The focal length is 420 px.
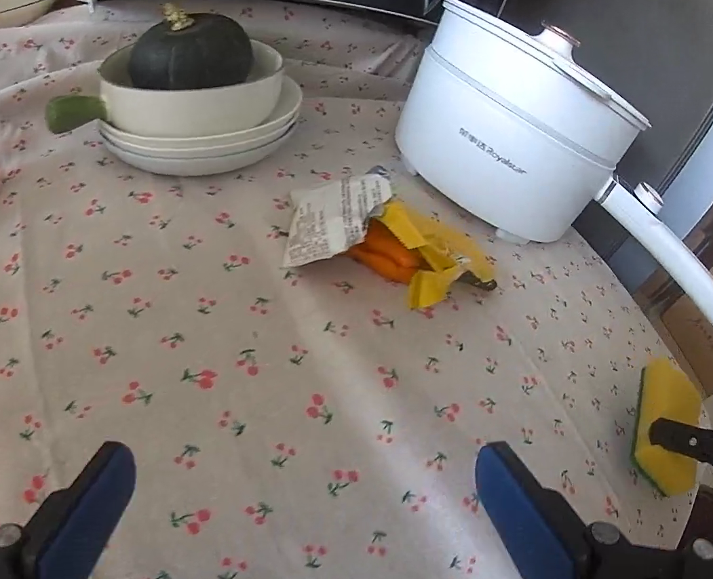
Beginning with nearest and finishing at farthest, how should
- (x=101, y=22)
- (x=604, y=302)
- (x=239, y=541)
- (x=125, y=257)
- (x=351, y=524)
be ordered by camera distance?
(x=239, y=541) → (x=351, y=524) → (x=125, y=257) → (x=101, y=22) → (x=604, y=302)

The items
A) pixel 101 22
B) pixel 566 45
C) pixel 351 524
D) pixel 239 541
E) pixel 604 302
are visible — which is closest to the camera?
pixel 239 541

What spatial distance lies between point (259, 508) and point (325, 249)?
5.85 inches

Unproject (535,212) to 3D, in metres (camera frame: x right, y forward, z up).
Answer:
(0.165, 0.355, 0.073)

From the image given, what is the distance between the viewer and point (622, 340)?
0.357 m

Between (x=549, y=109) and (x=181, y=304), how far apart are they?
0.304m

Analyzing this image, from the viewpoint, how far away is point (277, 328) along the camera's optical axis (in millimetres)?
241

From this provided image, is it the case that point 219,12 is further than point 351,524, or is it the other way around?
point 219,12

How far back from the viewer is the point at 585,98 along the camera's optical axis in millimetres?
267

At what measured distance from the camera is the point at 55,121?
225 mm

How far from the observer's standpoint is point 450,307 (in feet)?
0.959

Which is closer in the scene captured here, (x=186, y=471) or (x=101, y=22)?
(x=186, y=471)

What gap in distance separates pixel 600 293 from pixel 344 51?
39.7 cm

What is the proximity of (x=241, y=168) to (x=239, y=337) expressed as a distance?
0.160 meters

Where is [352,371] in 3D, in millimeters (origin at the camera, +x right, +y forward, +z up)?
(-2, 230, -45)

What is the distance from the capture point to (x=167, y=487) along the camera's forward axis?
16.1cm

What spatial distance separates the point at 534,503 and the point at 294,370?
0.167 m

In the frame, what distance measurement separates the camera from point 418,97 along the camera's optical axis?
36.8 centimetres

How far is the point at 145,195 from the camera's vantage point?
272 millimetres

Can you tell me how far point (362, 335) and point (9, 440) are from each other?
0.206m

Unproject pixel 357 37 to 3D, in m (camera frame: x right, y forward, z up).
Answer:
(0.011, 0.436, 0.303)

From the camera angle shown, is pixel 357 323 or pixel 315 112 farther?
pixel 315 112

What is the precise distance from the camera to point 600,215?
551mm
